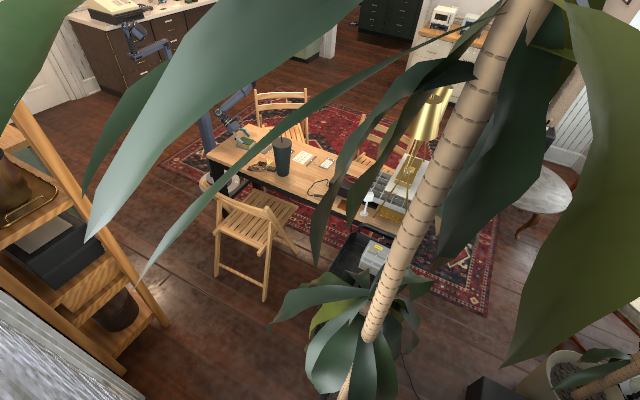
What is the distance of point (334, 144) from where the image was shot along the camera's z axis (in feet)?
11.19

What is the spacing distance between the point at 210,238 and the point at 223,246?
0.14 m

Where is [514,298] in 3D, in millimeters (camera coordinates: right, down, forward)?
(1405, 711, 2199)

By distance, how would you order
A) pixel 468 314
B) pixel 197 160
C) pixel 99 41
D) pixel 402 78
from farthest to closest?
pixel 99 41 → pixel 197 160 → pixel 468 314 → pixel 402 78

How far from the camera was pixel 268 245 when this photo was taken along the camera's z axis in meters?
1.80

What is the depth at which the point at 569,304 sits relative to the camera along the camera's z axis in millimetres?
179

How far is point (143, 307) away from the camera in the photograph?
177.4cm

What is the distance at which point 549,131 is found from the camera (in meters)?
3.15

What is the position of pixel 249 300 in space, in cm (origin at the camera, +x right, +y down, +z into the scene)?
(-47.6, 67.9, 205.6)

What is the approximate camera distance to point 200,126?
236.1cm

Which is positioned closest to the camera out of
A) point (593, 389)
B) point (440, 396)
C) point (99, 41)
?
point (593, 389)

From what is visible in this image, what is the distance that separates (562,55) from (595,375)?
67.63 inches

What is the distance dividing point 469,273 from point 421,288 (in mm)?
1704

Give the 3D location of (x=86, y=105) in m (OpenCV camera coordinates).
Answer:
(-2.805, -1.135, 3.656)

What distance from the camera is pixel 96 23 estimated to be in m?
3.20

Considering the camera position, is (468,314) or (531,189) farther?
(531,189)

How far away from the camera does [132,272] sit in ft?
4.84

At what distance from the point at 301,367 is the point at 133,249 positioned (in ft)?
4.95

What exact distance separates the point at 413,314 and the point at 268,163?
134.3 cm

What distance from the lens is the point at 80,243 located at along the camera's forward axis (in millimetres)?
1244

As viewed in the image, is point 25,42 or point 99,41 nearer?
point 25,42

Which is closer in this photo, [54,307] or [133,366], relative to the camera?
[54,307]

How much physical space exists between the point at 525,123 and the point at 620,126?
0.13 metres
